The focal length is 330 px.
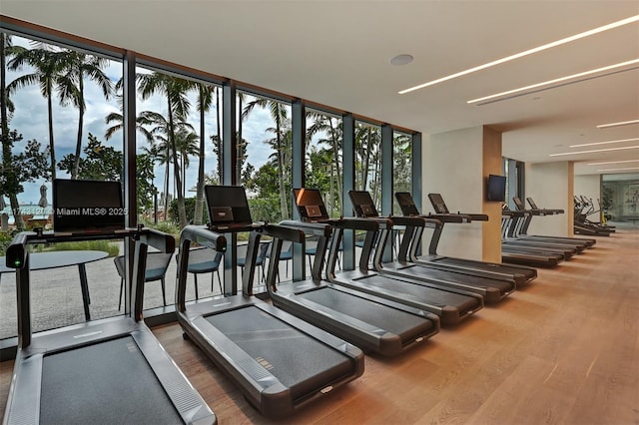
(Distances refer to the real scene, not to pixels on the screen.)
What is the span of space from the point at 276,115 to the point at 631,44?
4.32m

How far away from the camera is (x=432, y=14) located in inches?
107

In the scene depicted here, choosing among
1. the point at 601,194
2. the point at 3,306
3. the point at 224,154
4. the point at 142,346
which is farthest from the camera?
the point at 601,194

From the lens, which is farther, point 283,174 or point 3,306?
point 283,174

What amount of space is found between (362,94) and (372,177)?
2.52 metres

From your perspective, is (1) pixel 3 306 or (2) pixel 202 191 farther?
(2) pixel 202 191

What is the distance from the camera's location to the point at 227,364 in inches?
93.0

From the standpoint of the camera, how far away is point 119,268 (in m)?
3.58

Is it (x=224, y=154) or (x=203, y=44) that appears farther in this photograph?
(x=224, y=154)

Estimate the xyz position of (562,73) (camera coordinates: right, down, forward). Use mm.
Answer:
(2959, -1695, 3963)

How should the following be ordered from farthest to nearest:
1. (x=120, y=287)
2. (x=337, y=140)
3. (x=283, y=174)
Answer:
(x=337, y=140) → (x=283, y=174) → (x=120, y=287)

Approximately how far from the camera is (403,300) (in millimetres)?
3785

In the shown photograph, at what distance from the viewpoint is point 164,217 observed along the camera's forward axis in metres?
4.02

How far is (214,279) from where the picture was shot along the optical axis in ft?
15.4

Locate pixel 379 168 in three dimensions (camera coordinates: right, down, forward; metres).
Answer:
(1.31, -0.96, 7.04)

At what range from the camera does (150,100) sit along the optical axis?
3.93 meters

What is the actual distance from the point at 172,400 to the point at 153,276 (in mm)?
1991

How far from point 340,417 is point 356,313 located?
4.43ft

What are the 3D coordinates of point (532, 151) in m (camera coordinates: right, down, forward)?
(6.17, -1.78, 9.42)

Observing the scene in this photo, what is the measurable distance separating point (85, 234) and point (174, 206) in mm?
1415

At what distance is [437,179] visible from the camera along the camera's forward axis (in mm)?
7371

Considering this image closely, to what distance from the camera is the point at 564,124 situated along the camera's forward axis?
638 cm

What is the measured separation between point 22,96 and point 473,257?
24.0 feet
